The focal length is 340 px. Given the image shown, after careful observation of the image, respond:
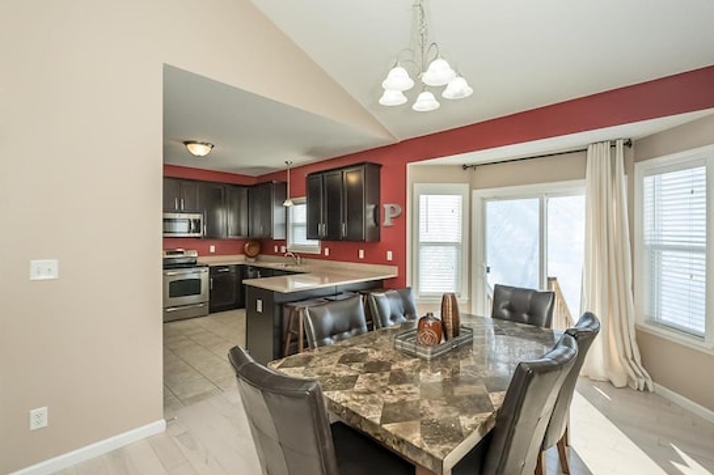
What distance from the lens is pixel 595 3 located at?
220 centimetres

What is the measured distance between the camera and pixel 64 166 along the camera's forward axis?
2160 mm

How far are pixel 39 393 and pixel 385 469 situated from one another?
2.10 meters

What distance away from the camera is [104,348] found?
7.53ft

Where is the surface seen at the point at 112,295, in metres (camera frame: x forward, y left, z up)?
(2.33, 1.62, -0.38)

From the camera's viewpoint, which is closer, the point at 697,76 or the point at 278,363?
the point at 278,363

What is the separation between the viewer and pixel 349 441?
152 cm

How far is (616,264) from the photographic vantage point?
314 cm

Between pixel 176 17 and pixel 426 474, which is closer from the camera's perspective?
pixel 426 474

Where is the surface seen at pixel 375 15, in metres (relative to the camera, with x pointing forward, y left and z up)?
(2.72, -0.15, 1.77)

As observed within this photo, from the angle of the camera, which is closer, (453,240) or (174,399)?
(174,399)

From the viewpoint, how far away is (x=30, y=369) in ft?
6.74

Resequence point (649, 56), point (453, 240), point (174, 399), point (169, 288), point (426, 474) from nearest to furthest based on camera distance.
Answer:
point (426, 474)
point (649, 56)
point (174, 399)
point (453, 240)
point (169, 288)

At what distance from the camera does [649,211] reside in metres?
3.09

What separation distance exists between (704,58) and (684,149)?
720mm

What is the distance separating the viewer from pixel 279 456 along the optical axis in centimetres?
112

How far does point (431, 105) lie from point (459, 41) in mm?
1191

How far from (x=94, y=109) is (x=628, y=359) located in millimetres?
4707

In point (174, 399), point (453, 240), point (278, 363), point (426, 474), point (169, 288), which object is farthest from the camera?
point (169, 288)

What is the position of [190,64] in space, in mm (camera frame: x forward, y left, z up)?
(2625, 1248, 1304)

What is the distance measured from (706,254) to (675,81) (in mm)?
1361

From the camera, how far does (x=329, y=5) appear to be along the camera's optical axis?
2756 millimetres

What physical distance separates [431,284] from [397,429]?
3.38m
